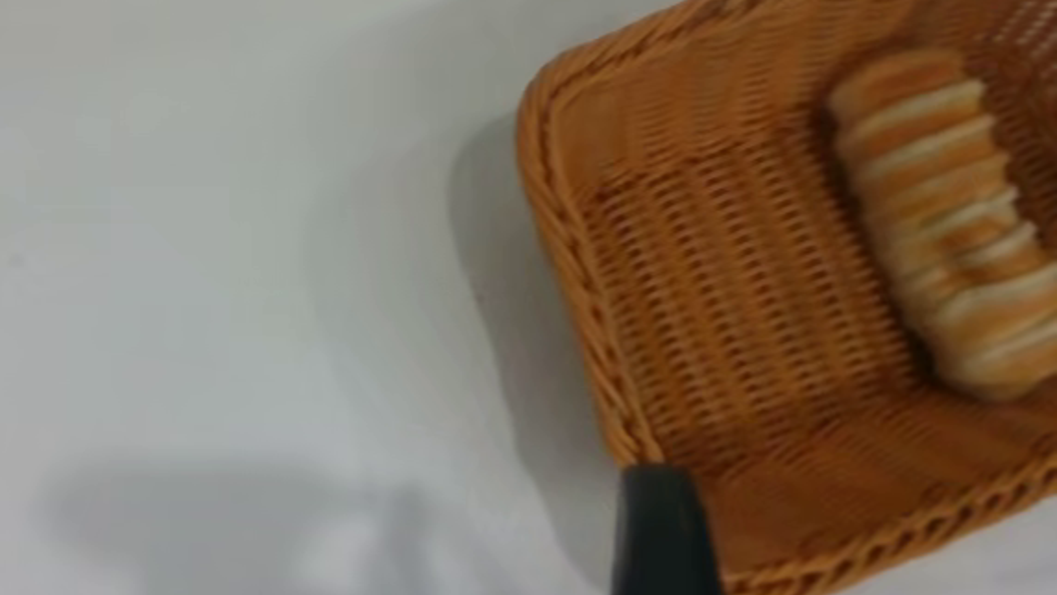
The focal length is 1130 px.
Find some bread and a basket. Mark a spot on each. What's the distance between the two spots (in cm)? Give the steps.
Bread: pixel (956, 246), depth ≈ 40.8 cm
Basket: pixel (688, 311), depth ≈ 42.6 cm
Gap in the image plane ≈ 9.5 cm
Depth gap = 42.6 - 40.8 = 1.8 cm
Distance = √(gap in the image plane² + depth gap²) = √(9.5² + 1.8²) = 9.7 cm
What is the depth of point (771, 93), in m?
0.430
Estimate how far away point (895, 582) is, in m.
0.101
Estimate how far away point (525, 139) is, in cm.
36.3
